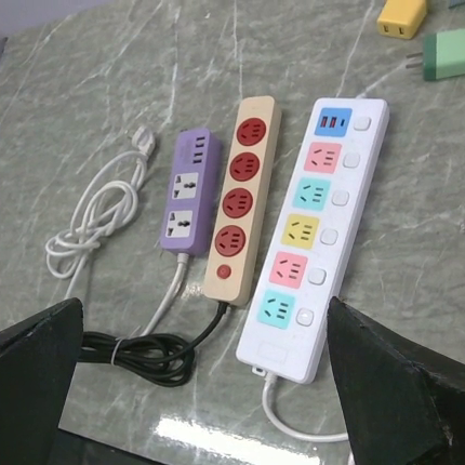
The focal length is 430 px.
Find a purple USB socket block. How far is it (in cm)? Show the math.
Location: (193, 186)
Opposite edges: (183, 252), (203, 128)
Apparent span = √((203 - 183)² + (252 - 128)²) = 126 px
Physical span ≈ 16.1 cm
Distance = focal length · physical span / apparent span = 430 · 16.1 / 126 = 54.9 cm
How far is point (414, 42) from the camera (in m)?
0.468
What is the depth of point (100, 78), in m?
0.705
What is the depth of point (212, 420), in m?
0.459
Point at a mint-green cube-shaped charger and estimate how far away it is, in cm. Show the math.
Location: (448, 51)
Opposite edges: (447, 31), (447, 77)
Apparent span = 77 - 31 = 46 px
Physical span ≈ 4.4 cm
Distance = focal length · physical span / apparent span = 430 · 4.4 / 46 = 41.1 cm
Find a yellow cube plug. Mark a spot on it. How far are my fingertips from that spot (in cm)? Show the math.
Where the fingertips would meet: pixel (202, 310), depth ≈ 14.9 cm
Yellow cube plug: pixel (399, 21), depth ≈ 45.5 cm
Ahead = object depth - fingertip depth = 45.5 - 14.9 = 30.6 cm
Right of the fingertips ≈ 20.2 cm
Down from the fingertips ≈ -27.4 cm
Straight-line distance = √(ahead² + right² + down²) = √(30.6² + 20.2² + (-27.4)²) = 45.8 cm
